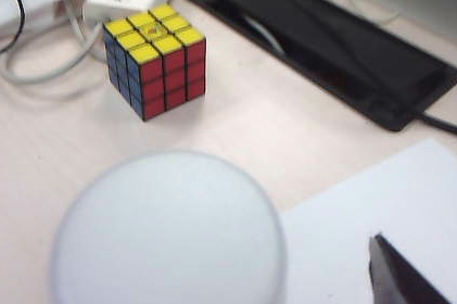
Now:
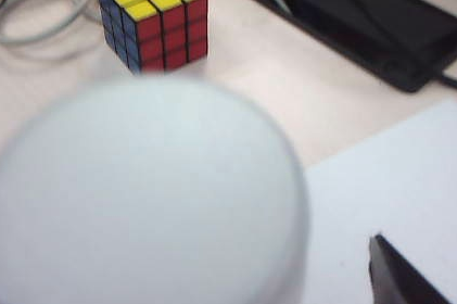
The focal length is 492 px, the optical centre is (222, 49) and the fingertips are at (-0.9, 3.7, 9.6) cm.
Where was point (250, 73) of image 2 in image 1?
[245, 111]
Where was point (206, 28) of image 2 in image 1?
[204, 69]
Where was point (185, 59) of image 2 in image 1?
[184, 97]
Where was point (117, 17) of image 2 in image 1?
[122, 59]
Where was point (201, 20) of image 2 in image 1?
[200, 62]
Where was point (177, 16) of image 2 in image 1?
[177, 59]
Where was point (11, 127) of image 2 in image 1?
[21, 163]
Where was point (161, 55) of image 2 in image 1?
[162, 95]
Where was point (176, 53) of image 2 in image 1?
[176, 93]
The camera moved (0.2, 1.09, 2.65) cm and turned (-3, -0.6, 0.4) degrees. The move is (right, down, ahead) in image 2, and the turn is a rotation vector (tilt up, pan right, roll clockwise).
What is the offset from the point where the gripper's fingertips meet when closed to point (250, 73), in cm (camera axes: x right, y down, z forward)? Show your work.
In image 1: (245, 111)
Lens distortion: small
With the camera's turn undone = (245, 111) rotated by (3, 0.6, -0.4) degrees = (250, 85)
Parallax in y = 85 - 73 = 12 px
Pixels from centre = 85 - 49 = 36 px
Depth = (focal length * move down - pixels from centre * move ahead) / parallax = (492 * 1.09 - 36 * 2.65) / 12 = (536.28 - 95.4) / 12 = 440.88 / 12 = 36.7 cm
Right of the camera = (x - centre x) * depth / focal length = (250 - 222) * 36.7 / 492 = 2.1 cm
Down from the camera = (y - centre y) * depth / focal length = (73 - 49) * 36.7 / 492 = 1.8 cm
Offset = (right, down, depth) - fingertips = (2.1, 1.8, 36.7) - (-0.9, 3.7, 9.6) = (3.0, -1.9, 27.1) cm
Between the fingers? no
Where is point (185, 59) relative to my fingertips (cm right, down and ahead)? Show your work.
In image 1: (184, 97)
Lens distortion: small, but the shift is too small to rely on once the turn is undone
Depth by eye: about 36.2 cm
Right of the camera = (x - centre x) * depth / focal length = (185 - 222) * 36.2 / 492 = -2.7 cm
Down from the camera = (y - centre y) * depth / focal length = (59 - 49) * 36.2 / 492 = 0.7 cm
Offset = (right, down, depth) - fingertips = (-2.7, 0.7, 36.2) - (-0.9, 3.7, 9.6) = (-1.8, -3.0, 26.6) cm
Between the fingers? no
